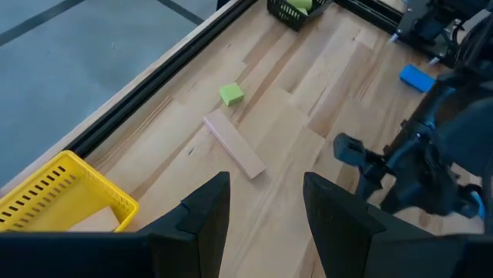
Q1. depth of the small green cube
(Unit: cm)
A1. 42.2

Q2. Give me the side offset to the small green cube, measured from the fingertips. (Unit: cm) Positive means right.
A2. -3.9

